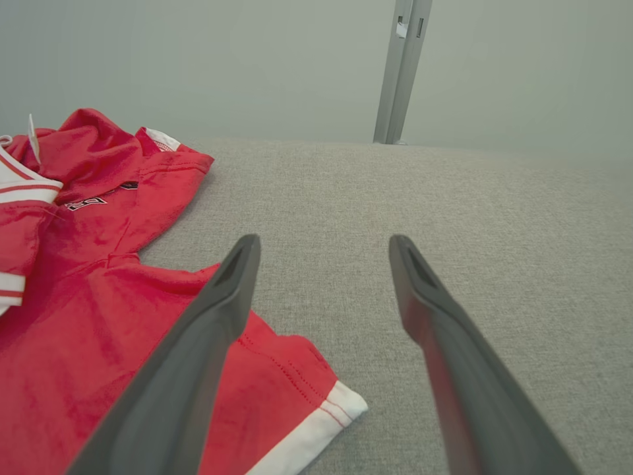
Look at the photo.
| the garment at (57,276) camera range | 21.1 centimetres. |
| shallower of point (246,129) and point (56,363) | Point (56,363). |
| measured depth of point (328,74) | 67.4 centimetres. |
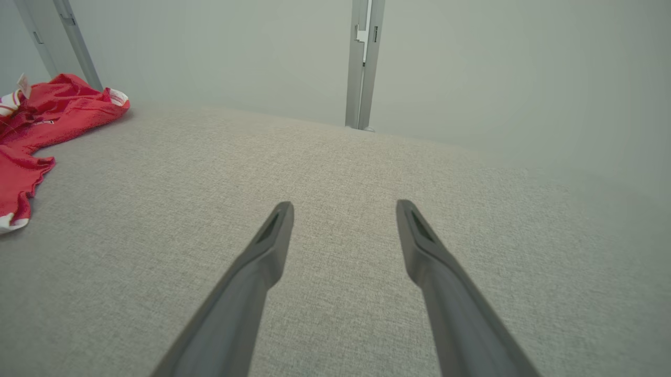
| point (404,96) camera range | 70.4 centimetres. |
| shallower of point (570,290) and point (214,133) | Point (570,290). |
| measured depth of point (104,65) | 92.0 centimetres. |
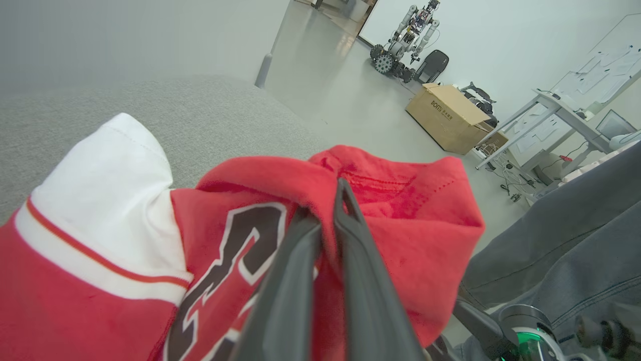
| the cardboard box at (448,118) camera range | 196.8 centimetres. |
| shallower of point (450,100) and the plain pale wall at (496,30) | Point (450,100). |
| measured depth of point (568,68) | 280.0 centimetres. |
